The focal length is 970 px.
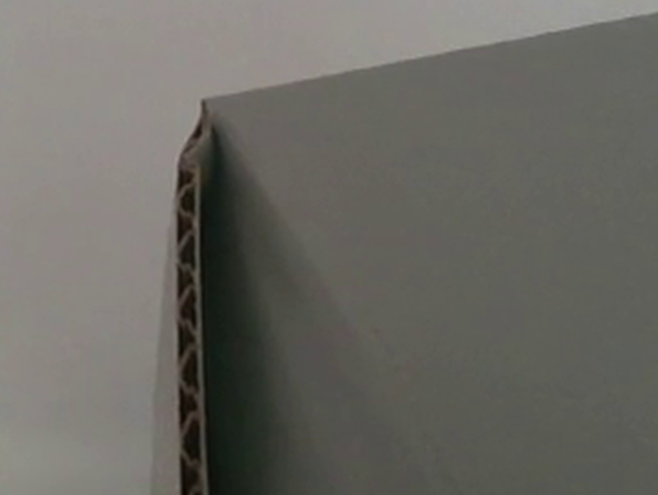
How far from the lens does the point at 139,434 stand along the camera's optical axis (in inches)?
9.04

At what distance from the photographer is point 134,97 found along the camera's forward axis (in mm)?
250

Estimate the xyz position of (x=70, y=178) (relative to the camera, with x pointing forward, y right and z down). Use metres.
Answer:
(0.235, -0.064, -0.017)

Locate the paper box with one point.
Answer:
(565, 316)

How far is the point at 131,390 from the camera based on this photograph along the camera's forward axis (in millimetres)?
231

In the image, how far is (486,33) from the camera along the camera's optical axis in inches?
12.67

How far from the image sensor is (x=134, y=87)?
0.251 metres

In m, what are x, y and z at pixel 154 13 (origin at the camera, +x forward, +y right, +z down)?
(0.259, -0.047, -0.063)

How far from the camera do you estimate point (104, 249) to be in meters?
0.236

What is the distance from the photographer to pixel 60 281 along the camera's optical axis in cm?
22.8

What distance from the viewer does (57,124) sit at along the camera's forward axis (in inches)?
9.32
